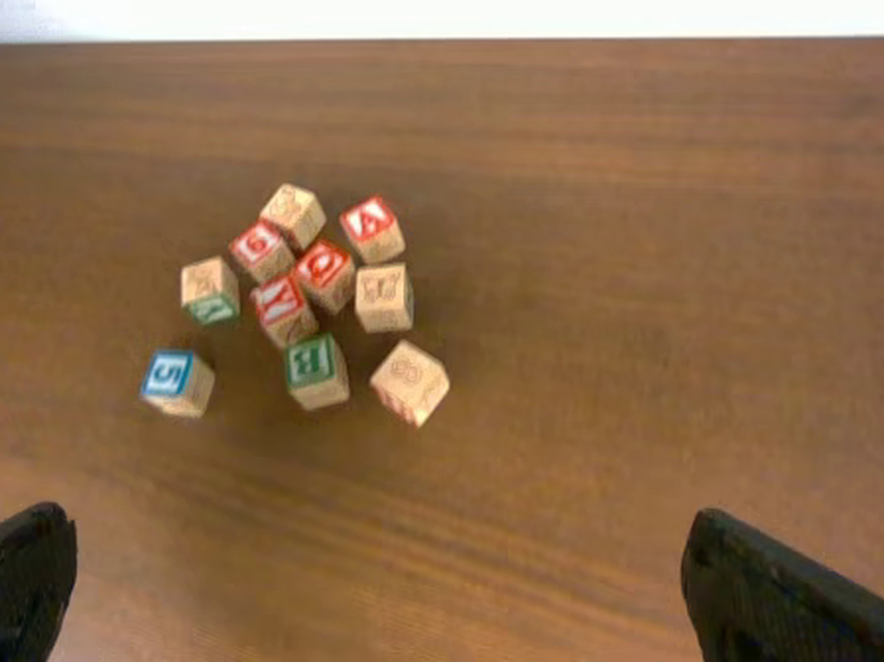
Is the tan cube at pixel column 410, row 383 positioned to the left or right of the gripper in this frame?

right

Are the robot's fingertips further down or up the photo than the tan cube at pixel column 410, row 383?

down

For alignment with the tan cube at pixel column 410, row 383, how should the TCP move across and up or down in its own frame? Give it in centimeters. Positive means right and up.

[1.8, -11.9]

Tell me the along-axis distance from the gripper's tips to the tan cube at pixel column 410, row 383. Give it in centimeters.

23.8

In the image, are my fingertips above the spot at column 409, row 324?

no

